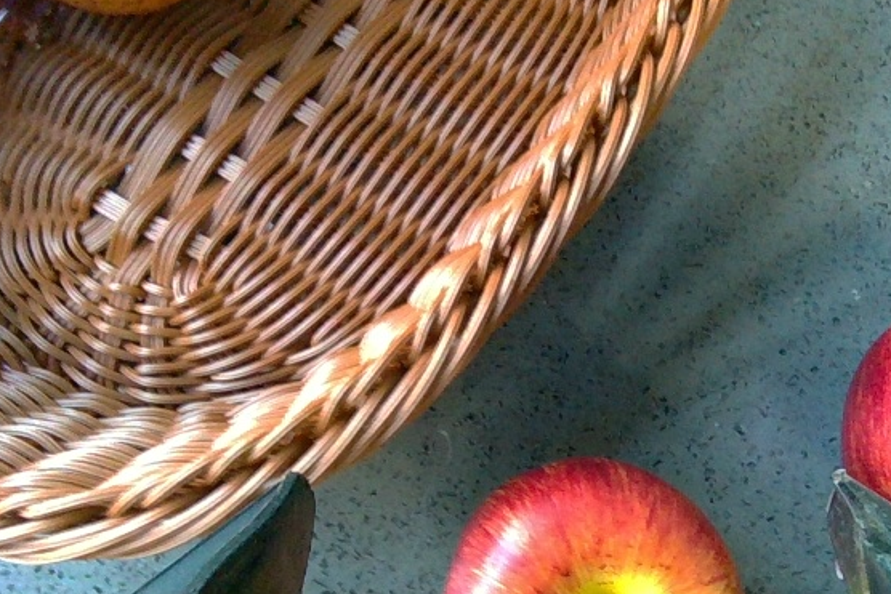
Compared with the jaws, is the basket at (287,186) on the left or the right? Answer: left
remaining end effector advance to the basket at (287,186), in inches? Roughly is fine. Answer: 5
